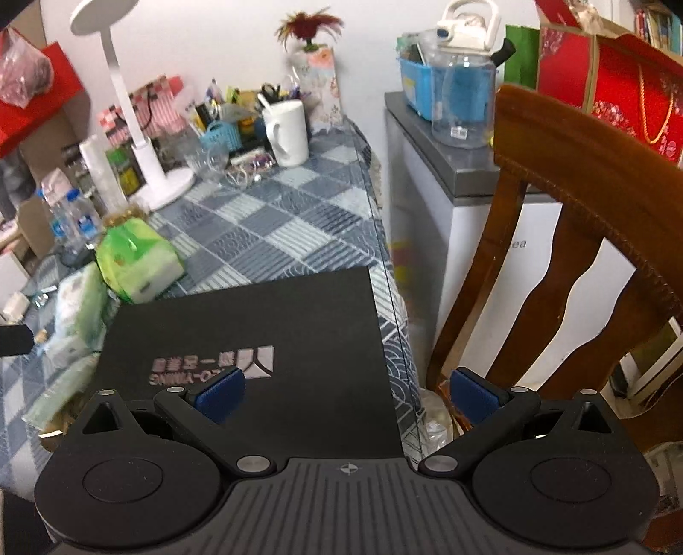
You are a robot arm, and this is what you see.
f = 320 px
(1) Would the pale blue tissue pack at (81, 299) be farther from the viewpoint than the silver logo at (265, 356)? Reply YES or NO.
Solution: YES
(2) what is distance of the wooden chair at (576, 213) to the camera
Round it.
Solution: About 23 cm
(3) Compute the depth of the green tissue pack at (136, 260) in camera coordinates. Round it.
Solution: About 34 cm
